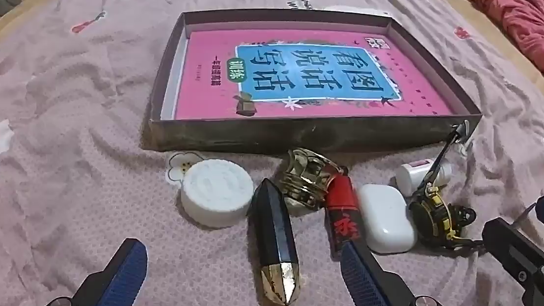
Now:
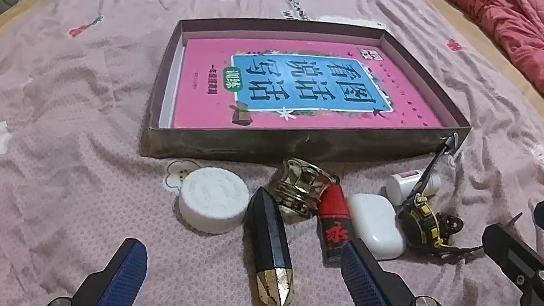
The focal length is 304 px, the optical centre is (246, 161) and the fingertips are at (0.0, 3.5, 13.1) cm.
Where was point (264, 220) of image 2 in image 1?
[269, 213]
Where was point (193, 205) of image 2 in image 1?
[195, 198]
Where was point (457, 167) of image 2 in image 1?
[468, 156]
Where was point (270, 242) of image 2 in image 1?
[275, 236]
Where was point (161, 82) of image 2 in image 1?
[163, 75]
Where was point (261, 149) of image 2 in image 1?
[266, 139]
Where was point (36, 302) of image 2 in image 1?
[37, 300]
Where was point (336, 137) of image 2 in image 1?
[343, 127]
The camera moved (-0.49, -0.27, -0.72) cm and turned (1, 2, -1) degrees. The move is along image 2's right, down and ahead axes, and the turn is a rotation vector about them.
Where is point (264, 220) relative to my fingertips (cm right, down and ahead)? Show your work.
Match in image 1: (269, 213)
Lens distortion: small
With the camera's turn undone = (269, 213) rotated by (-1, -2, 1) degrees = (257, 219)
Shift in x = 257 − 264 = -7 px, too small to triangulate
Depth ≈ 20.1 cm
Right of the camera = (x − centre x) × depth / focal length = (264 − 246) × 20.1 / 304 = 1.2 cm
Down from the camera = (y − centre y) × depth / focal length = (220 − 161) × 20.1 / 304 = 3.9 cm
From the fingertips = (right, down, depth) − fingertips = (1.2, 3.9, 20.1) − (0.0, 3.5, 13.1) = (1.2, 0.4, 7.0) cm
If I closed now, would that point be between the fingertips? no
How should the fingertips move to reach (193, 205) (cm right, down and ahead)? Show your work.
Match in image 1: (195, 198)
Lens distortion: small
With the camera's turn undone = (195, 198) rotated by (-1, -2, 1) degrees = (183, 203)
Shift in x = 183 − 193 = -10 px
Pixels from centre = 183 − 246 = -63 px
Depth = (focal length × move right − pixels from centre × move ahead) / shift = (304 × (-0.49) − (-63) × (-0.72)) / (-10) = (-148.96 − 45.36) / (-10) = -194.32 / (-10) = 19.4 cm
Right of the camera = (x − centre x) × depth / focal length = (193 − 246) × 19.4 / 304 = -3.4 cm
Down from the camera = (y − centre y) × depth / focal length = (205 − 161) × 19.4 / 304 = 2.8 cm
From the fingertips = (right, down, depth) − fingertips = (-3.4, 2.8, 19.4) − (0.0, 3.5, 13.1) = (-3.4, -0.7, 6.3) cm
If I closed now, would that point be between the fingertips? no
